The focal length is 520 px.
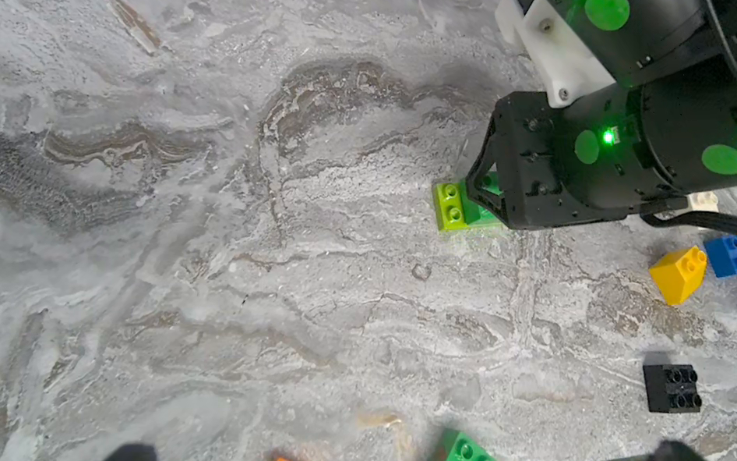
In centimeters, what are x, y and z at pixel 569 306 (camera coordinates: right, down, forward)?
(15.4, 5.2, 39.2)

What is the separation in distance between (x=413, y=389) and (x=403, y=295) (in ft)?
0.182

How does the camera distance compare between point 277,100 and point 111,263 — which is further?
point 277,100

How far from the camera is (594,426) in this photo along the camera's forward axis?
1.237 feet

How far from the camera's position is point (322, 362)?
329 mm

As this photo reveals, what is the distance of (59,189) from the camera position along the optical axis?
0.305 metres

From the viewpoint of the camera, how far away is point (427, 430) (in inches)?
13.36

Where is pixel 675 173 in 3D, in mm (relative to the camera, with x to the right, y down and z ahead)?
(133, -23, 214)

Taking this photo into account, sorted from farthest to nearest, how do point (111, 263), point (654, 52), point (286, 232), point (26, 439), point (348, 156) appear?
point (348, 156), point (286, 232), point (111, 263), point (26, 439), point (654, 52)

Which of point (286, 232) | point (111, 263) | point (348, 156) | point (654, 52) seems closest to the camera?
point (654, 52)

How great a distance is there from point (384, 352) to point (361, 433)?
1.79 inches

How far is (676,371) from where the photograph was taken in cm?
39.0

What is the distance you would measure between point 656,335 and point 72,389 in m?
0.401

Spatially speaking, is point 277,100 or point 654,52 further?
point 277,100

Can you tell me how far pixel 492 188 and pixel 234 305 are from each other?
16.9 centimetres

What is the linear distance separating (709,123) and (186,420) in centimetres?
28.6

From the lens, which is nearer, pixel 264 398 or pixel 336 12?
pixel 264 398

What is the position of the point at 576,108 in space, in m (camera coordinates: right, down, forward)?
(0.110, -0.060, 0.262)

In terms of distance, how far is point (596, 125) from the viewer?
243mm

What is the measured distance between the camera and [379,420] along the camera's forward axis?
13.04 inches

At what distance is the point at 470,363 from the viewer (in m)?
0.358

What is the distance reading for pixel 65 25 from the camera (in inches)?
12.75

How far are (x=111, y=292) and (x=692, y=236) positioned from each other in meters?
0.456
